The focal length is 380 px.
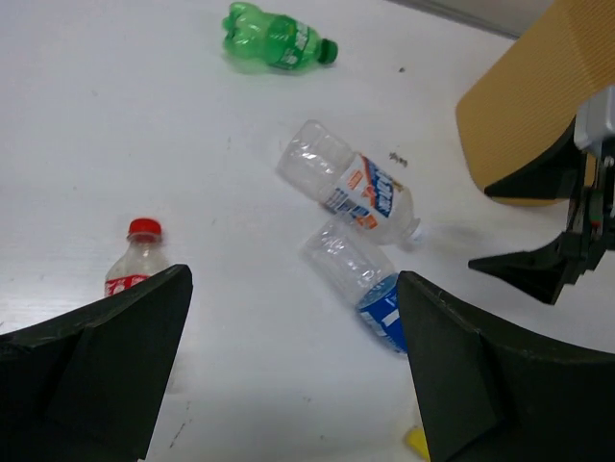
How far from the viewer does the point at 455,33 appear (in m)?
0.68

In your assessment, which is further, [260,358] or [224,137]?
[224,137]

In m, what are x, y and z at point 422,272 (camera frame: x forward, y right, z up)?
(0.490, 0.149, -0.050)

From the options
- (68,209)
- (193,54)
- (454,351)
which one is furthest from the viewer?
(193,54)

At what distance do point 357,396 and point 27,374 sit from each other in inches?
15.46

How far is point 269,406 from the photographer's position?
378 mm

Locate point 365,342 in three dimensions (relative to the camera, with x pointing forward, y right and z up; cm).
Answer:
(43.4, 6.7, -12.4)

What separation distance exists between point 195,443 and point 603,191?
399 mm

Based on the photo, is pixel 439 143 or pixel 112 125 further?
pixel 439 143

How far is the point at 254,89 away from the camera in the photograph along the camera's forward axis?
48.9cm

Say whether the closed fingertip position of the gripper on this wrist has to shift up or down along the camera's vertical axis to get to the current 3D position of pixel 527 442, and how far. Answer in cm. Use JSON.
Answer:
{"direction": "down", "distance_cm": 2.0}

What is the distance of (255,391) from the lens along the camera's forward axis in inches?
14.89

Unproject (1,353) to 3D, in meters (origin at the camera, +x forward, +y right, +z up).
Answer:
(0.062, -0.051, -0.020)

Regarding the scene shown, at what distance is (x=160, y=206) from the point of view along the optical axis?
402mm

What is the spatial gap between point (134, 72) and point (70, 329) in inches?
17.38

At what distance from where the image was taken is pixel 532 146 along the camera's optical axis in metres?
0.47

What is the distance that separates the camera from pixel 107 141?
404 mm

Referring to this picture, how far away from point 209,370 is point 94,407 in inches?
11.98

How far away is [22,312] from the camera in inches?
13.07

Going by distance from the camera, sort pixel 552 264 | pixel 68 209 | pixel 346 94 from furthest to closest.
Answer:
pixel 346 94, pixel 68 209, pixel 552 264

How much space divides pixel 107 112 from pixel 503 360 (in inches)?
18.07

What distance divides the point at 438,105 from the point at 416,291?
1.817 ft

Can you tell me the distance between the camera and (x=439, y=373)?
101mm

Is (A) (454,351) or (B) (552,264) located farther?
(B) (552,264)

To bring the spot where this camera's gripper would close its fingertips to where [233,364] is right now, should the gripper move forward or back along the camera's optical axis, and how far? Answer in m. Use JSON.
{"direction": "forward", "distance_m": 0.229}

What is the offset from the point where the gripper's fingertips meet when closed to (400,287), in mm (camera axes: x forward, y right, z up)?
(-4, 42, -4)

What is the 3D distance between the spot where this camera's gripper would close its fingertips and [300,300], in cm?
28.0
